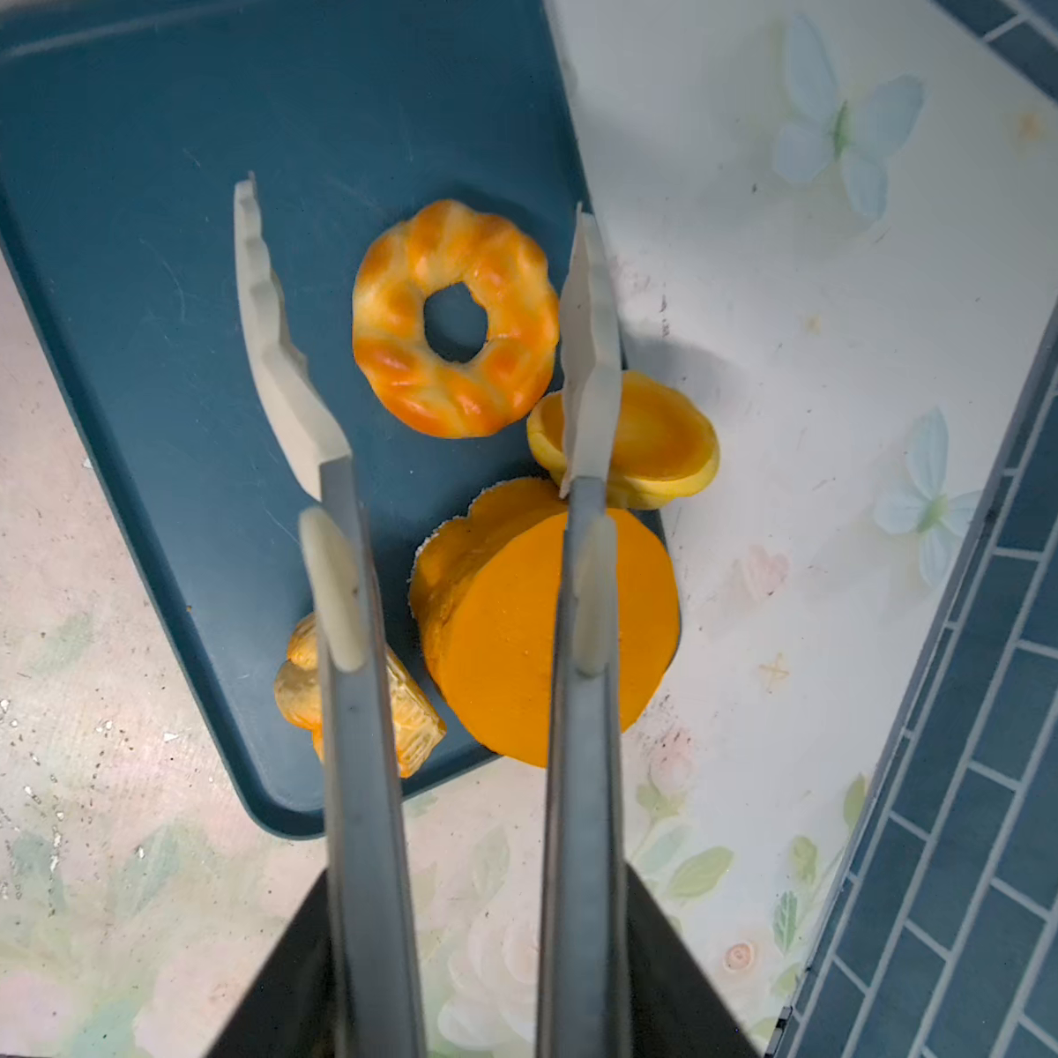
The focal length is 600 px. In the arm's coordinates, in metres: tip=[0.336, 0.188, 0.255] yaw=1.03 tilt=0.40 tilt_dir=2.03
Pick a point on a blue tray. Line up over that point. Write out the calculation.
Blue tray: at (120, 230)
Going straight down, the gripper lands at: (363, 589)
Gap right in the image ≈ -0.108 m
Gap up in the image ≈ 0.165 m
Image right, in the arm's axes = (cos(yaw), sin(yaw)) = (cos(1.03), sin(1.03)) = (0.515, 0.857)
Image up, in the arm's axes = (-sin(yaw), cos(yaw)) = (-0.857, 0.515)
Move = gap right * image right + gap up * image up = -0.108 * (0.515, 0.857) + 0.165 * (-0.857, 0.515) = (-0.197, -0.008) m
Goal = tip + move = (0.336, 0.188) + (-0.197, -0.008) = (0.139, 0.180) m
Distance to move = sqrt((-0.197)^2 + (-0.008)^2) = 0.197 m
Lined up to begin with (within 0.02 m)? 0.197 >= 0.02, so no
